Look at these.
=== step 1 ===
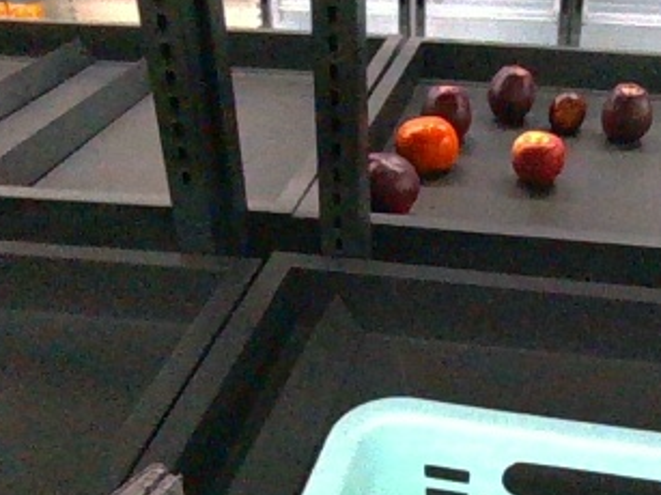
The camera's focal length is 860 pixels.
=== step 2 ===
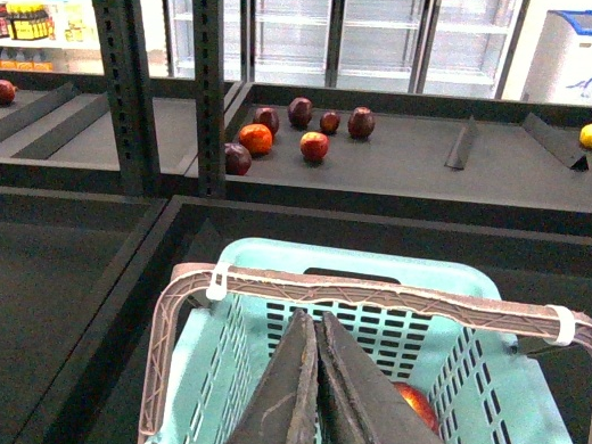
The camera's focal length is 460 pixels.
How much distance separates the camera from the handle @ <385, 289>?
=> 269 millimetres.
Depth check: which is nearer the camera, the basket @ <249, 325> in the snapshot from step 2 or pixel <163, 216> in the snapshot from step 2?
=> The basket @ <249, 325> in the snapshot from step 2.
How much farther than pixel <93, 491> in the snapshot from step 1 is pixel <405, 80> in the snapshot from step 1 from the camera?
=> 868 millimetres.
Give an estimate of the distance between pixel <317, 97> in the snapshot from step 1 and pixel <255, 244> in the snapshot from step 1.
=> 228 millimetres.
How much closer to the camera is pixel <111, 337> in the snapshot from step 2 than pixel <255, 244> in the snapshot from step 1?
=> 409 millimetres.
